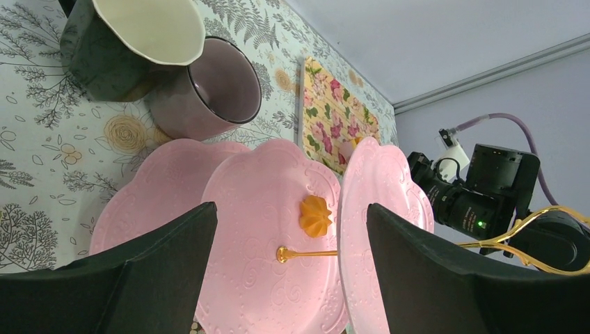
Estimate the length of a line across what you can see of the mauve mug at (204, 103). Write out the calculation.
Real size ≈ 11.4 cm
Edge pixels: (172, 136), (248, 60)
Apparent size = √((248 - 172)² + (136 - 60)²) = 107 px
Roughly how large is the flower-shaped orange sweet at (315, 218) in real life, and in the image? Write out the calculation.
Real size ≈ 4.1 cm
Edge pixels: (315, 196), (315, 237)
Apparent size = 237 - 196 = 41 px
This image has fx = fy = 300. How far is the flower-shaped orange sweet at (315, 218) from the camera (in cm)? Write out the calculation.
Distance = focal length × real size / apparent size = 300 × 4.1 / 41 = 30.0 cm
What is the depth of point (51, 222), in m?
0.230
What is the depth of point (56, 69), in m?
0.256
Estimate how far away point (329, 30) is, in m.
0.670
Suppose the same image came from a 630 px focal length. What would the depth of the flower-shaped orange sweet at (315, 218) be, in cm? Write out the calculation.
Distance = focal length × real size / apparent size = 630 × 4.1 / 41 = 63.0 cm
